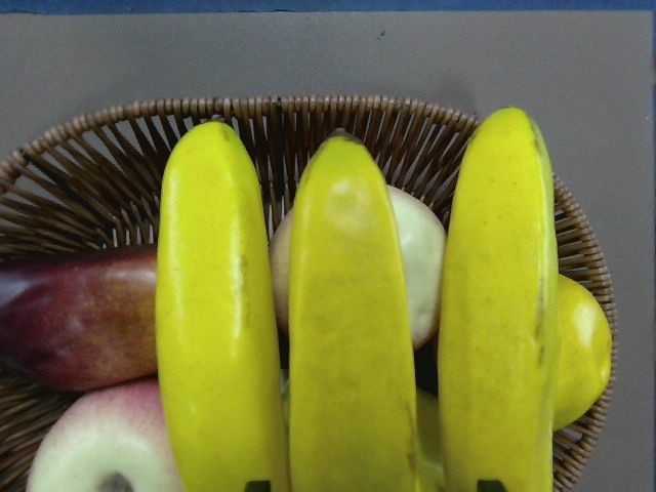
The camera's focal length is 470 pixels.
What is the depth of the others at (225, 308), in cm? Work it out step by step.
Real size ≈ 4.0 cm
Opposite edges: (155, 315), (273, 304)
Size in the image = √((273 - 155)² + (315 - 304)²) = 119 px
Depth = focal length · real size / size in the image = 470 · 4.0 / 119 = 15.8 cm
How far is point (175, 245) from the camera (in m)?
0.166
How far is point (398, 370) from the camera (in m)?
0.140
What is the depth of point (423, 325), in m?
0.183
